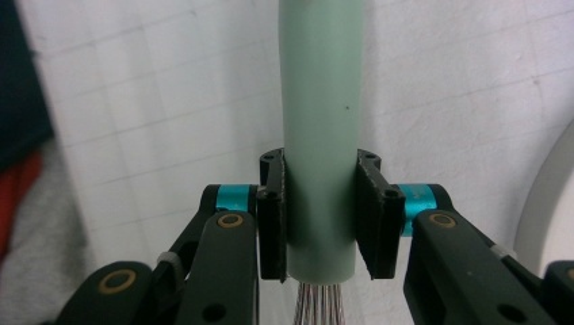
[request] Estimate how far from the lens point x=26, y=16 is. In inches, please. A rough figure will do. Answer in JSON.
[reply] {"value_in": 5}
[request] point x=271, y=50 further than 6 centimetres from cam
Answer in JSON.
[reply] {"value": true}
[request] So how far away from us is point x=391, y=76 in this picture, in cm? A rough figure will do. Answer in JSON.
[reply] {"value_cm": 11}
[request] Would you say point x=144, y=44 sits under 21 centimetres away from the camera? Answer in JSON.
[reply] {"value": true}
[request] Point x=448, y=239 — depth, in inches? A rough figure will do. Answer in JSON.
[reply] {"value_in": 2}
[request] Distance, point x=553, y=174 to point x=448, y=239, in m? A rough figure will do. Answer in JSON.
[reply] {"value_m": 0.08}
